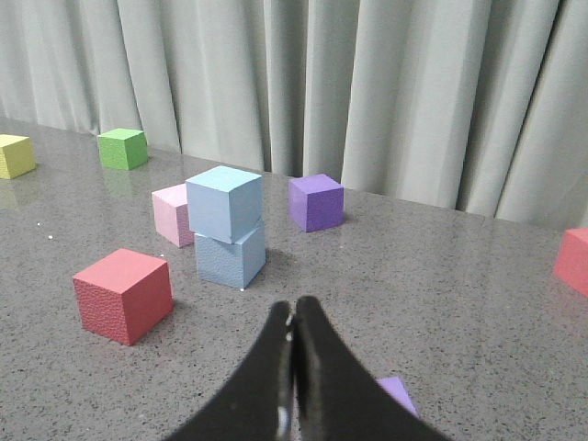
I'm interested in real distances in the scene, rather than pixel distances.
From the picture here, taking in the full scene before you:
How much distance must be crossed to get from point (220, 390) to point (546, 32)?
667 millimetres

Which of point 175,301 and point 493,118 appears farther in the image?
point 493,118

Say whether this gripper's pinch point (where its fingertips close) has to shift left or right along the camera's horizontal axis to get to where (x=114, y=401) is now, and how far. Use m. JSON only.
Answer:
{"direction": "left", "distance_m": 0.146}

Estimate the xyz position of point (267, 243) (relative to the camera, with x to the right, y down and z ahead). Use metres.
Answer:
(-0.032, 0.046, 0.607)

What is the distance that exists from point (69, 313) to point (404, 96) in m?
0.558

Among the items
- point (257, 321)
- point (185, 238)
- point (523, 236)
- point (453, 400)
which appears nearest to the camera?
point (453, 400)

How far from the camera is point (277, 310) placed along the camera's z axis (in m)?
0.105

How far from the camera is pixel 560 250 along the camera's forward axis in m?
0.539

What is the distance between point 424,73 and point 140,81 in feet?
1.818

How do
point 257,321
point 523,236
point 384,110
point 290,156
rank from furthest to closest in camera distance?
1. point 290,156
2. point 384,110
3. point 523,236
4. point 257,321

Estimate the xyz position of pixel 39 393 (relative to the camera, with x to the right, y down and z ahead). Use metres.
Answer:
(-0.208, 0.151, 0.376)

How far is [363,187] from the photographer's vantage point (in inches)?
31.22

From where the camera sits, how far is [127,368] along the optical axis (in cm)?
40.2

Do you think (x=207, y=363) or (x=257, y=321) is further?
(x=257, y=321)

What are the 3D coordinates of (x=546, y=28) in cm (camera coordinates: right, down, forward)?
(32.7, -23.3, 58.5)

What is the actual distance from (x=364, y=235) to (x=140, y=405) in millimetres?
368

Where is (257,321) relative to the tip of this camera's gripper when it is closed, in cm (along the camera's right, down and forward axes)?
(-3.7, 8.2, 34.7)

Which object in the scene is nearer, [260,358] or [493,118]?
[260,358]

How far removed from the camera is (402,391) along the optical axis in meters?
0.306

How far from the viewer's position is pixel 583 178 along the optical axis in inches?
26.10

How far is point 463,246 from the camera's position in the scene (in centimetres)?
61.0

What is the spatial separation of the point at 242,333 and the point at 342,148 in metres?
0.468

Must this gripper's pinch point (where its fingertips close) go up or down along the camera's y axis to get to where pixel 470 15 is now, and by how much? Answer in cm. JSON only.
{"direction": "up", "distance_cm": 29.2}

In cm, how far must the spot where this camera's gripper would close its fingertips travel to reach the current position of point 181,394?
30.2

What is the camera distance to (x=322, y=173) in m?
0.840

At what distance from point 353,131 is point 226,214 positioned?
35.8 cm

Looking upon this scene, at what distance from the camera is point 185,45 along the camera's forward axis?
870mm
